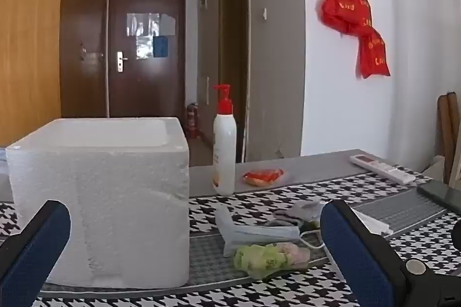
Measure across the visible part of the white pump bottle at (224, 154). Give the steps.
Actual size ≈ 20.0 cm
Edge pixels: (224, 84), (224, 194)
Size in pixels = 194 - 84 = 110 px
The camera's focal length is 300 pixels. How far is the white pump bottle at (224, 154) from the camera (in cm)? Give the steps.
Depth = focal length · actual size / size in pixels = 300 · 20.0 / 110 = 54.5 cm
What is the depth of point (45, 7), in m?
1.326
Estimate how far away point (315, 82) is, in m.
1.557
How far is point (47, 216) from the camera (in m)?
0.091
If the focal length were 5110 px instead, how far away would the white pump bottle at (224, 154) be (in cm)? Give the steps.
Depth = focal length · actual size / size in pixels = 5110 · 20.0 / 110 = 929.1 cm
